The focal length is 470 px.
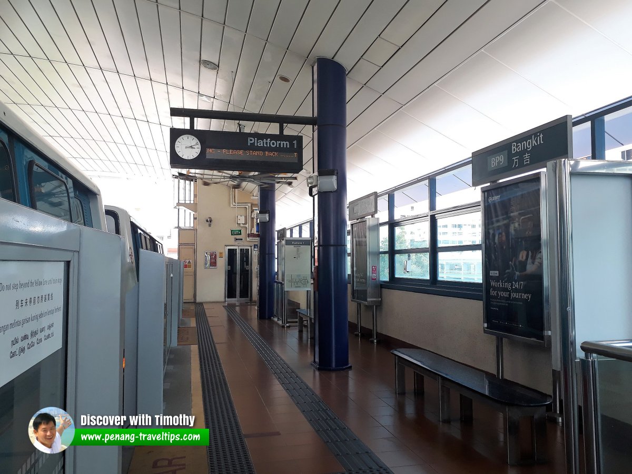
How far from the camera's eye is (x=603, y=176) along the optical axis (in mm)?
2709

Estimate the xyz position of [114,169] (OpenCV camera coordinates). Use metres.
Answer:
(-7.27, -2.44, 16.89)

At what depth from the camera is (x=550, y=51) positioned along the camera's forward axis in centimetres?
429

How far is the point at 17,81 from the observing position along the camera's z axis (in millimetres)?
9055

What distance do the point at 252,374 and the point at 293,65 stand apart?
4032 mm

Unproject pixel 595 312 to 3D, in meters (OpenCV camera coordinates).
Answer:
(1.61, 0.43, 2.69)

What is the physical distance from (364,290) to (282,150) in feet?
10.4

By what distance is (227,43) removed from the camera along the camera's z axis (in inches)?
245

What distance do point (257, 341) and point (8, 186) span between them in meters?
6.49

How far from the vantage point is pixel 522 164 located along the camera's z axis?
379 centimetres

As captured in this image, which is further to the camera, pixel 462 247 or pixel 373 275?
pixel 373 275

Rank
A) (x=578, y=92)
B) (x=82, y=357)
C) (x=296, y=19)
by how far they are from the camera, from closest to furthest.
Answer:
(x=82, y=357) → (x=578, y=92) → (x=296, y=19)

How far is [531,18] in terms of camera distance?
4.07 metres

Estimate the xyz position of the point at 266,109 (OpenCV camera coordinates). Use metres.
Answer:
(-0.88, -2.25, 8.27)

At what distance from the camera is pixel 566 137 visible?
10.9 ft

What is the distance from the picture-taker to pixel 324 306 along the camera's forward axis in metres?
5.75

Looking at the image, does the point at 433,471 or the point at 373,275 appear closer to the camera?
the point at 433,471

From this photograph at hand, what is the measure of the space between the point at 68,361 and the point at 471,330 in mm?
4810

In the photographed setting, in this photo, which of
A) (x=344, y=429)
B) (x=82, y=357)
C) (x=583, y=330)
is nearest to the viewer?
(x=82, y=357)

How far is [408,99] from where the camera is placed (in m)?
6.02

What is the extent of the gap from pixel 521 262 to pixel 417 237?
2.97 metres

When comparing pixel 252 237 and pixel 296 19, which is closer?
pixel 296 19

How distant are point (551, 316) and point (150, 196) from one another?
1894 cm
